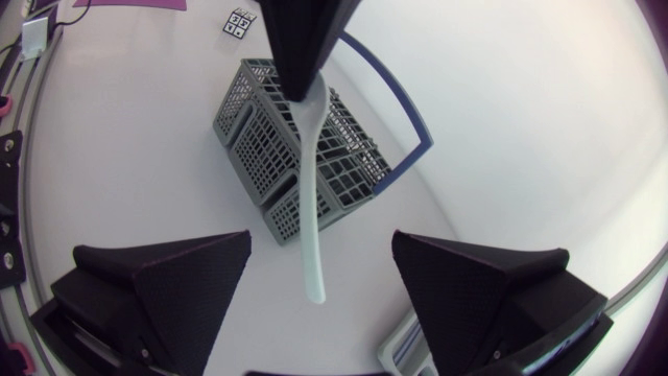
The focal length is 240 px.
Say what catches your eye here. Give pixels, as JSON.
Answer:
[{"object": "thin pale green utensil", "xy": [311, 230]}]

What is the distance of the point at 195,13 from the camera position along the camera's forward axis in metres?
0.459

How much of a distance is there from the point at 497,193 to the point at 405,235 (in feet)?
2.354

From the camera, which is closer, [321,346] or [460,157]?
[321,346]

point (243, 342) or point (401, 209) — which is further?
point (401, 209)

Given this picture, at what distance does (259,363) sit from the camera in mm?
186

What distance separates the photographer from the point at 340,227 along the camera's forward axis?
38.0cm

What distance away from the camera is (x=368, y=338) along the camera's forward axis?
28.4 cm

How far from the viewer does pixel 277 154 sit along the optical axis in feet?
0.840

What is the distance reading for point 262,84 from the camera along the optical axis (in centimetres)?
25.4

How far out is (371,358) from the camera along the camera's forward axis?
0.865 ft

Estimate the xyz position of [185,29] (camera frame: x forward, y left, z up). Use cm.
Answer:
(39.7, 31.8, 33.4)

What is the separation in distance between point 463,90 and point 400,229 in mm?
474

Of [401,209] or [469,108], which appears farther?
[469,108]

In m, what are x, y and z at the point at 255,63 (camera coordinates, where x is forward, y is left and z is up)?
(0.272, 0.089, 0.145)

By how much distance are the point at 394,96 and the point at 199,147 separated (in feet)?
2.144

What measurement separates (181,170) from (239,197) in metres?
0.085

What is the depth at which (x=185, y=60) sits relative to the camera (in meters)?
0.353
